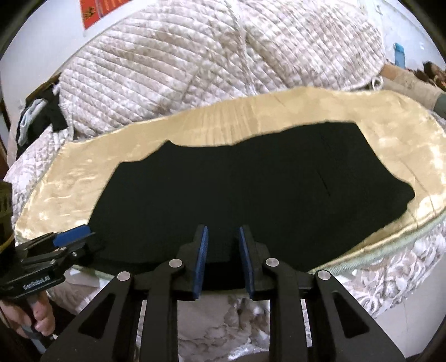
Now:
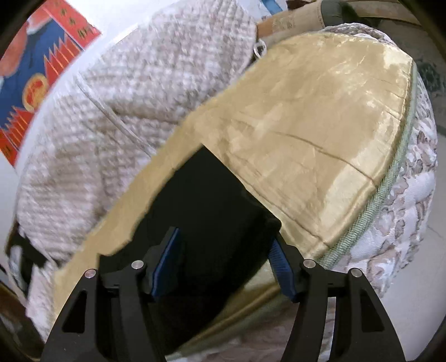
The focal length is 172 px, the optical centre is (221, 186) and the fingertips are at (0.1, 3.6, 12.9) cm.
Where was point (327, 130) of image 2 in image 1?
[422, 175]
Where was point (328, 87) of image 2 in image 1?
[427, 154]
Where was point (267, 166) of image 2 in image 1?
[391, 167]
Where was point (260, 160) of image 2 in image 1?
[386, 161]
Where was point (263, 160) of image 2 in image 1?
[388, 162]
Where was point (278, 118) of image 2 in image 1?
[394, 145]
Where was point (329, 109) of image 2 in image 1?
[425, 166]
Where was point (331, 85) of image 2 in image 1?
[429, 154]
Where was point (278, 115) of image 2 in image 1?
[394, 143]
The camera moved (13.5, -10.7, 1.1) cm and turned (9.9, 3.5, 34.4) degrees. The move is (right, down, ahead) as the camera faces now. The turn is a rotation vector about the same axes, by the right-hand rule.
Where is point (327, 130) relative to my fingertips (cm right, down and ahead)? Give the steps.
Same point in image 1: (422, 175)
Lens distortion: too large to triangulate
Depth: about 13.5 cm
Right of the camera: about 10.2 cm
Down from the camera: about -5.3 cm
From the fingertips = (right, down, depth) - fingertips = (10.2, -5.3, 13.5) - (0.1, 3.6, 12.9) = (10.1, -8.9, 0.6) cm
Is that point where the fingertips would close? no
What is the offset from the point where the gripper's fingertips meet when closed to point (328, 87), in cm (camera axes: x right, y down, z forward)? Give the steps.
Same point in image 1: (427, 154)
Lens distortion: too large to triangulate
Depth: about 16.3 cm
Right of the camera: about 13.9 cm
Down from the camera: about -12.9 cm
From the fingertips = (right, down, depth) - fingertips = (13.9, -12.9, 16.3) - (0.1, 3.6, 12.9) = (13.8, -16.5, 3.4) cm
Is that point where the fingertips would close? no
